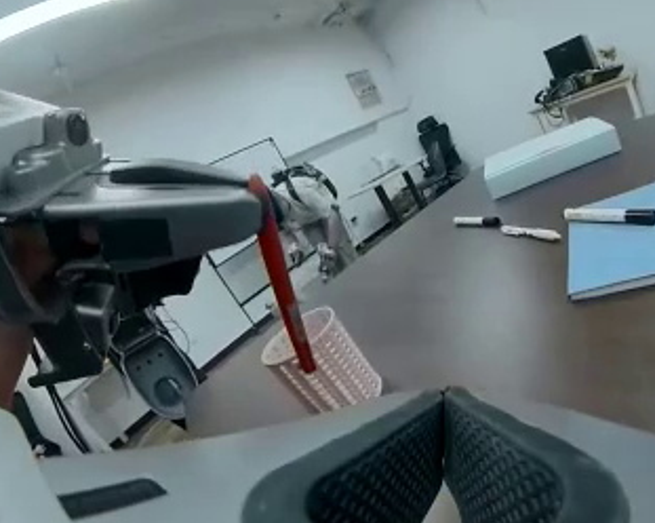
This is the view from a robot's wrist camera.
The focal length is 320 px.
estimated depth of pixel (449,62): 3.59 m.
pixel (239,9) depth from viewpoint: 3.23 m.
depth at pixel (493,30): 2.87 m.
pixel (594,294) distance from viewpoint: 0.23 m.
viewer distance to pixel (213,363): 3.35 m.
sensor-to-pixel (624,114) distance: 1.73 m.
